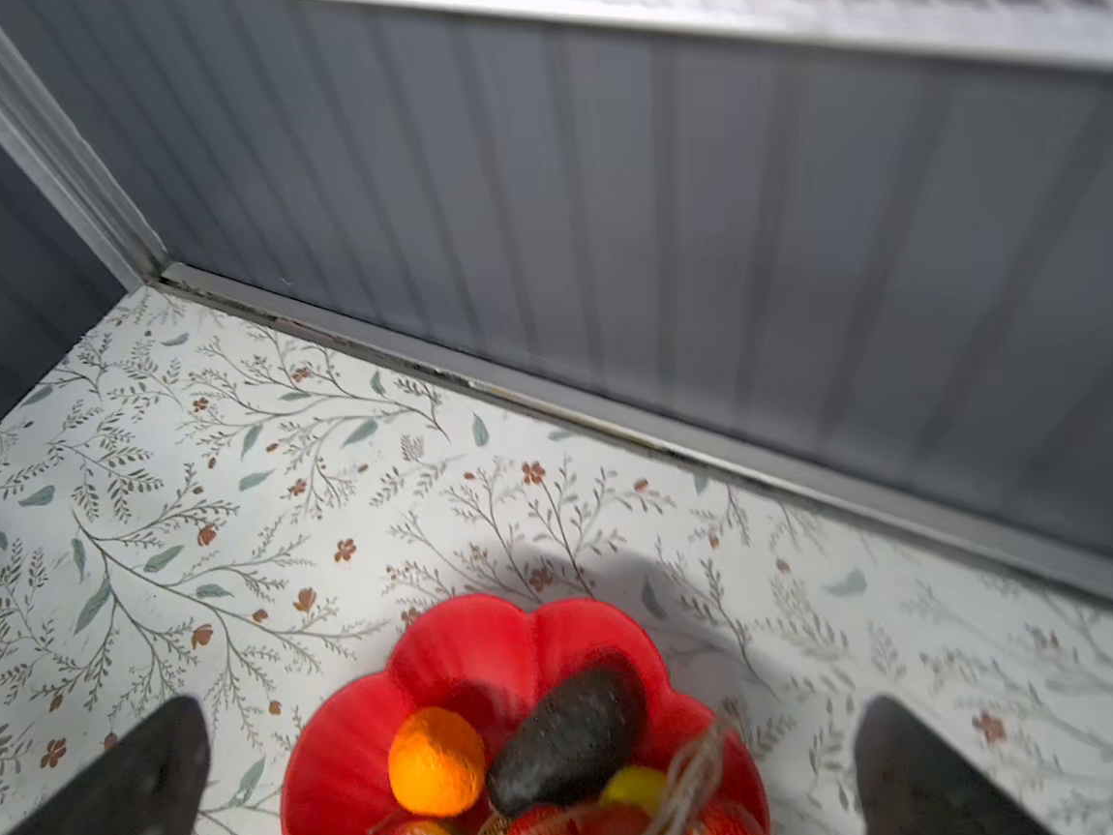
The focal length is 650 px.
How far does the larger orange at 436,754 sit from the dark avocado at 572,746?
A. 69 millimetres B. 151 millimetres C. 32 millimetres D. 15 millimetres

A

Would a 30 millimetres slot accommodate the larger orange at 436,754 widthwise?
A. No B. Yes

A

How far does the larger orange at 436,754 lie from the point of view of this shot?
A. 74 millimetres B. 334 millimetres C. 158 millimetres

B

What's the depth of the dark avocado at 572,746 in this frame?
A. 161 millimetres B. 331 millimetres

B

